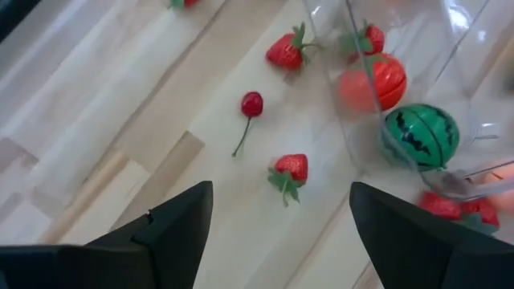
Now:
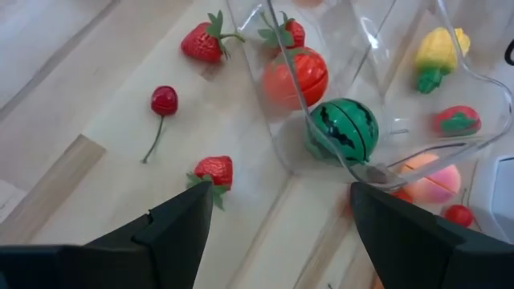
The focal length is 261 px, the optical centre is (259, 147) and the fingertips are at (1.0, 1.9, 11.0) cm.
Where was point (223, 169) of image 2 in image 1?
[300, 166]
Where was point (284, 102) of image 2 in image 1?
[359, 106]
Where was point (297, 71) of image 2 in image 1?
[375, 78]
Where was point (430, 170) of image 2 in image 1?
out of view
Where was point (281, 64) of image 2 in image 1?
[359, 71]
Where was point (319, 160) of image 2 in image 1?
[392, 162]
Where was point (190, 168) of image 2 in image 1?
[272, 164]
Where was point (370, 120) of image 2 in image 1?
[450, 128]
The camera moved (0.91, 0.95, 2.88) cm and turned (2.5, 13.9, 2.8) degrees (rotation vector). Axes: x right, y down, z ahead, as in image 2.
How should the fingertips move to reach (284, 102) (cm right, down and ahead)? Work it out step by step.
In image 1: (359, 106)
Lens distortion: small
With the camera's turn undone = (359, 106) rotated by (-2.5, -13.9, -2.8) degrees = (289, 117)
Shift in y = 117 - 102 = 15 px
Pixels from centre = 117 - 147 = -30 px
Depth = (focal length * move down - pixels from centre * move ahead) / shift = (261 * 0.95 - (-30) * 2.88) / 15 = (247.95 - (-86.4)) / 15 = 334.35 / 15 = 22.3 cm
Right of the camera = (x - centre x) * depth / focal length = (284 - 259) * 22.3 / 261 = 2.1 cm
Down from the camera = (y - centre y) * depth / focal length = (102 - 147) * 22.3 / 261 = -3.8 cm
From the fingertips = (right, down, depth) - fingertips = (2.1, -3.8, 22.3) - (1.0, 1.9, 11.0) = (1.1, -5.7, 11.3) cm
Between the fingers? no
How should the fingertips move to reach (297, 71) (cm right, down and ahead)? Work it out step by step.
In image 1: (375, 78)
Lens distortion: small
With the camera's turn undone = (375, 78) rotated by (-2.5, -13.9, -2.8) degrees = (302, 91)
Shift in y = 91 - 71 = 20 px
Pixels from centre = 91 - 147 = -56 px
Depth = (focal length * move down - pixels from centre * move ahead) / shift = (261 * 0.95 - (-56) * 2.88) / 20 = (247.95 - (-161.28)) / 20 = 409.23 / 20 = 20.5 cm
Right of the camera = (x - centre x) * depth / focal length = (297 - 259) * 20.5 / 261 = 3.0 cm
Down from the camera = (y - centre y) * depth / focal length = (71 - 147) * 20.5 / 261 = -6.0 cm
From the fingertips = (right, down, depth) - fingertips = (3.0, -6.0, 20.5) - (1.0, 1.9, 11.0) = (2.0, -7.9, 9.5) cm
Between the fingers? no
